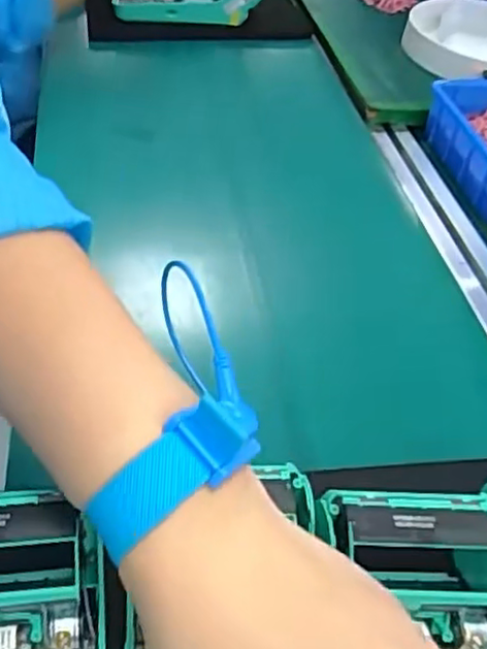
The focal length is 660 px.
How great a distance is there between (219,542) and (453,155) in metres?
0.432

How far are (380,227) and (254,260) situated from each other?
16.9 cm

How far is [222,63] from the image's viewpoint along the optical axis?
2.279 ft

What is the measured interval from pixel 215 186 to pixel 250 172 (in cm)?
5.0

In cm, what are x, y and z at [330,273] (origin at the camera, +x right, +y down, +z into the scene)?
(11.0, -7.1, 86.4)

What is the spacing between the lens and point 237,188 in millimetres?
827

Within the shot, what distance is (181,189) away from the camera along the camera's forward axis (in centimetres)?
82.6

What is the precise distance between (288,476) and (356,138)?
0.543m

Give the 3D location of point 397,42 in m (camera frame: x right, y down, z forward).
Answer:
(0.165, -0.302, 0.679)

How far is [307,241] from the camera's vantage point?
2.802 ft

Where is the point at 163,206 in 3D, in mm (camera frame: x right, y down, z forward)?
(-104, -156, 837)

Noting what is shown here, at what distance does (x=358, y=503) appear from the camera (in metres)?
0.288

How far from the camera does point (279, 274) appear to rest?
2.893 ft

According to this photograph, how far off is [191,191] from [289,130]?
152 mm

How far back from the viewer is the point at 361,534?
27.7cm

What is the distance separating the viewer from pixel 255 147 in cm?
78.0

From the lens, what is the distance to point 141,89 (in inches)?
27.87
